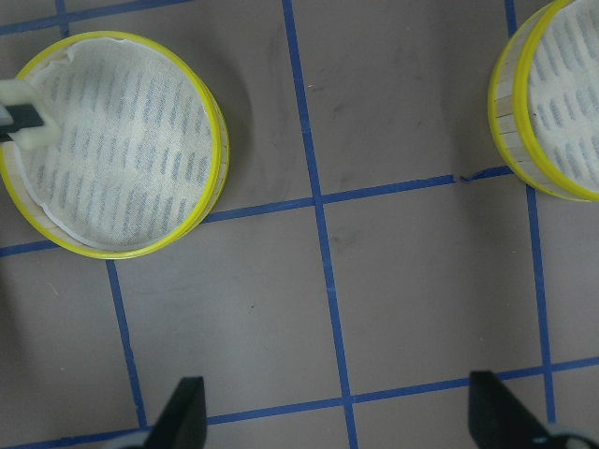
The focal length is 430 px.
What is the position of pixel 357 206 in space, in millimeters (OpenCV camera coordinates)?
(59, -17, 486)

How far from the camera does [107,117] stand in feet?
1.466

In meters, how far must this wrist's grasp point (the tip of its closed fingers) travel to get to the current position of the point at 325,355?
0.359

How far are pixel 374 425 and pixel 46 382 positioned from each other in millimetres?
392

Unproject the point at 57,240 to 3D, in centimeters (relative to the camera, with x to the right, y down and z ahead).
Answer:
(-24.4, 1.9, 42.6)

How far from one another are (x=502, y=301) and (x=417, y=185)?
16.7cm

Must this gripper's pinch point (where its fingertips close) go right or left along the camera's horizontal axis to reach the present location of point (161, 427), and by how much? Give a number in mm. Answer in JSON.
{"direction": "left", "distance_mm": 48}

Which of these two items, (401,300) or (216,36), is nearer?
(216,36)

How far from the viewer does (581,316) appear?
50.0 centimetres

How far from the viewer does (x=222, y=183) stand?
46.8cm

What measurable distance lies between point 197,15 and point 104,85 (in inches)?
4.87

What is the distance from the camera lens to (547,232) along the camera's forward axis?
0.489 m

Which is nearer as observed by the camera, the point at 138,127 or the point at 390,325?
the point at 138,127

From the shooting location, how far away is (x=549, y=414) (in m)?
0.513

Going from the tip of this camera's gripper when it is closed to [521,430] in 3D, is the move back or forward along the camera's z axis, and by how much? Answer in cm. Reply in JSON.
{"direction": "back", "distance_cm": 4.9}

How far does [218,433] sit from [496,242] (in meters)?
0.395

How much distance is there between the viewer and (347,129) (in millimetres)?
476

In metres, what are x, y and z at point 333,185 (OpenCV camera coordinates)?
(0.032, -0.040, 0.483)

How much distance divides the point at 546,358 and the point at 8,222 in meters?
0.637

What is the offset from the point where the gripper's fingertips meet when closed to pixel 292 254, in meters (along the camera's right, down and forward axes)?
(-0.025, -0.022, 0.332)

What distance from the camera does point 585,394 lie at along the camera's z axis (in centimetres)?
51.0

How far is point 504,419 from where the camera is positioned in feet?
0.391

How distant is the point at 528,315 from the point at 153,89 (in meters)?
0.484

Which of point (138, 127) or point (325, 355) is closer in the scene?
point (138, 127)

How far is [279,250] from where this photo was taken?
1.611ft
